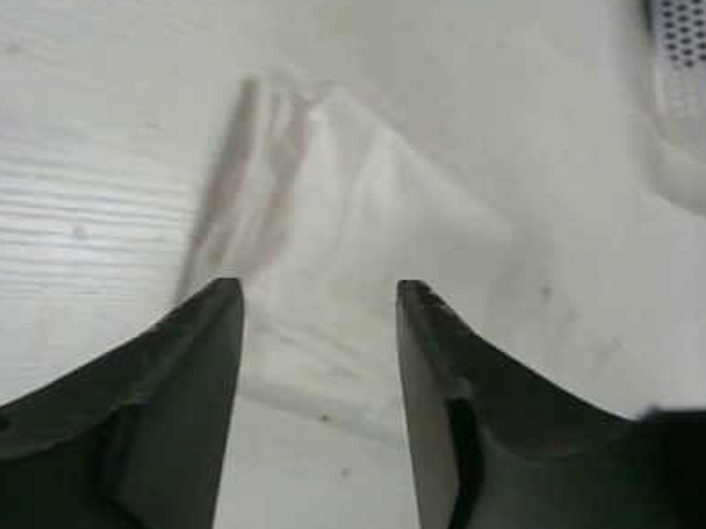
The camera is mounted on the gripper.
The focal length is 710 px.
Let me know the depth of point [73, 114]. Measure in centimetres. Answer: 24.0 cm.
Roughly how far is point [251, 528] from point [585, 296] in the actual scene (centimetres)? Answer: 29.7 cm.
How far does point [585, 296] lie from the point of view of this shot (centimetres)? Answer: 48.3 cm.
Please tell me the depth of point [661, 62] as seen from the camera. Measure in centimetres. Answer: 62.1 cm.
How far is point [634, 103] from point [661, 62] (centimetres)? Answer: 6.9 cm.
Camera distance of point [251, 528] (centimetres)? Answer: 27.5 cm.
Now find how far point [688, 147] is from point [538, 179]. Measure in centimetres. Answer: 26.0 cm.
